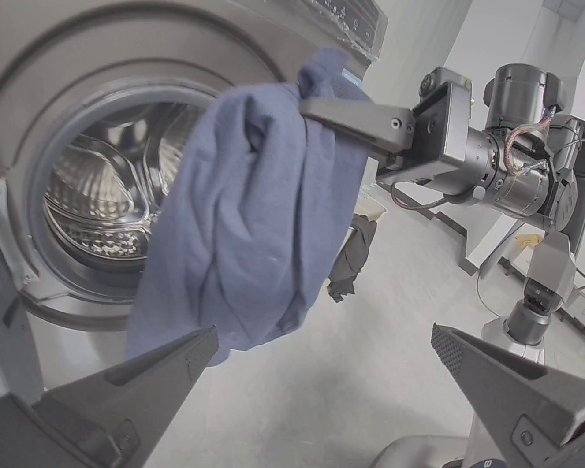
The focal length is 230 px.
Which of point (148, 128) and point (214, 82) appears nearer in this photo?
point (214, 82)

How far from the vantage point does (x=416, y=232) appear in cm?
180.3

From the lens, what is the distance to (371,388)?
0.633 meters

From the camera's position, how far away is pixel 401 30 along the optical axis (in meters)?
0.970

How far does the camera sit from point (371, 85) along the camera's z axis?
1177 mm

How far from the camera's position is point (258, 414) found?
1.631 feet

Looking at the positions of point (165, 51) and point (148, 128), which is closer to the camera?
point (165, 51)

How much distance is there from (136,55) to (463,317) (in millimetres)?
1579

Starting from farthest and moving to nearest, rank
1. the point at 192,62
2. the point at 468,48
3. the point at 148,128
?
the point at 468,48
the point at 148,128
the point at 192,62

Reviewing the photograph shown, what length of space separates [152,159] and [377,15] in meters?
0.540

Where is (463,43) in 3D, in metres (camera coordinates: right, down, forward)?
(1.641, -1.860, 1.394)

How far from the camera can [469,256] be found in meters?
1.487

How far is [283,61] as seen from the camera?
0.763 ft

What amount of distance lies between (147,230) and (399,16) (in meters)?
1.620

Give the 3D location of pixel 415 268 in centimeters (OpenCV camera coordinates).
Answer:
(77.1, 23.1, 131.4)

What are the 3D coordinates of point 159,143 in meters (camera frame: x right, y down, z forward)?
(-0.308, -0.199, 0.463)

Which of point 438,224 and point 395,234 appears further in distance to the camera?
point 438,224

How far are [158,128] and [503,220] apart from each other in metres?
1.983

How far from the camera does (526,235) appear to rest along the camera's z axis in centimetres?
159.8

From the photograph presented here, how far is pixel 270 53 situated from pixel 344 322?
33.33 inches

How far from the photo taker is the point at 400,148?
0.135m

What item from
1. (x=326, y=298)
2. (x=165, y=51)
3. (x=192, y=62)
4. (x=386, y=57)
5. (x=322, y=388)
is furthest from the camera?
(x=386, y=57)

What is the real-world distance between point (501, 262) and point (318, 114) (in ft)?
9.354
